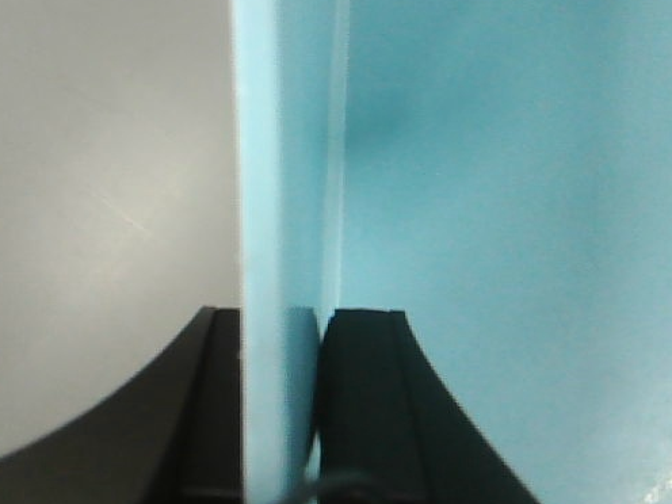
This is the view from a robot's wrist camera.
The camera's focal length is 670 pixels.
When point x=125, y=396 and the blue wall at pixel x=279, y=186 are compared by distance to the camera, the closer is point x=125, y=396.
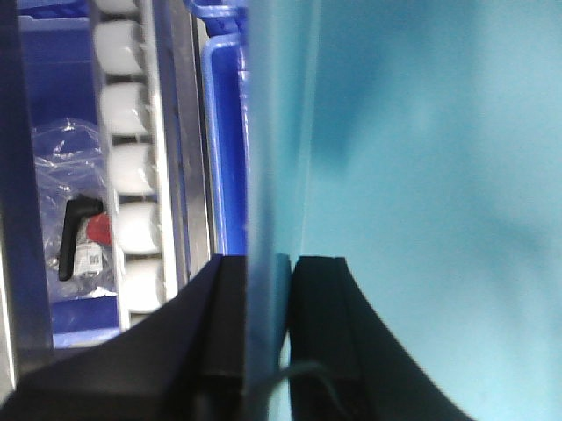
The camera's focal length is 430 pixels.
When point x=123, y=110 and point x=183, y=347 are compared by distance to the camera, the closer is point x=183, y=347.
